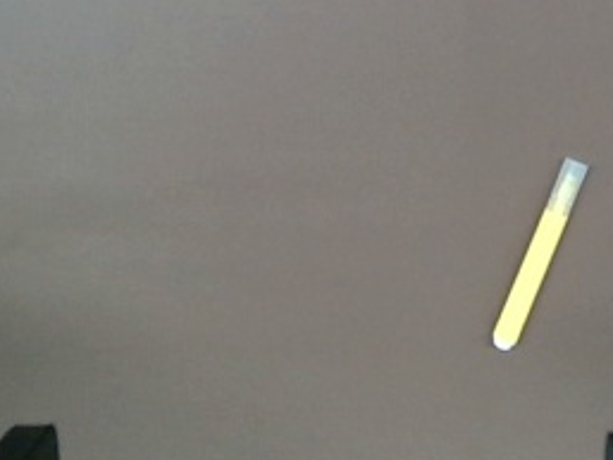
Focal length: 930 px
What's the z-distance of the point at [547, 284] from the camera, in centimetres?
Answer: It's roughly 59.6 cm from the lens.
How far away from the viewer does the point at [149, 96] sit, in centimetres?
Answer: It's about 61.7 cm away.
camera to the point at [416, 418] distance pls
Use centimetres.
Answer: Its depth is about 63.8 cm.
